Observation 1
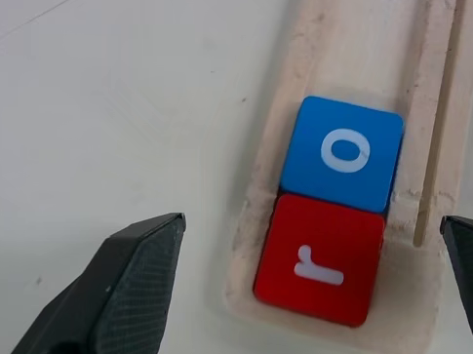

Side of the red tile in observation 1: right.
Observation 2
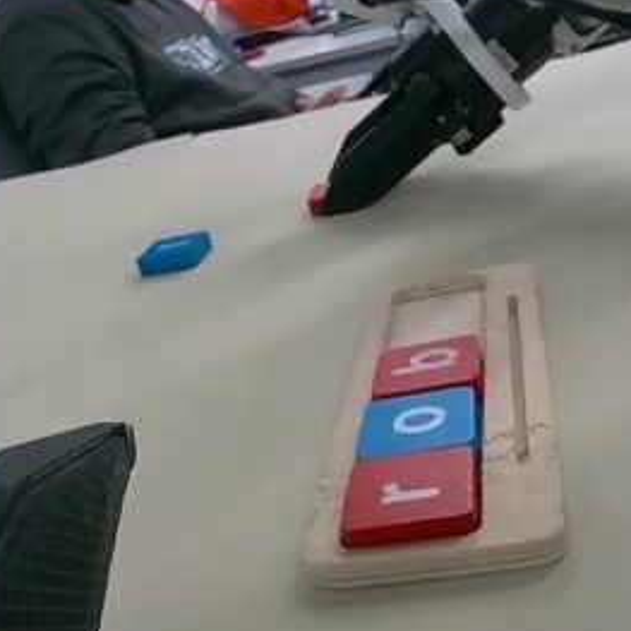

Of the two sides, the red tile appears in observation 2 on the right.
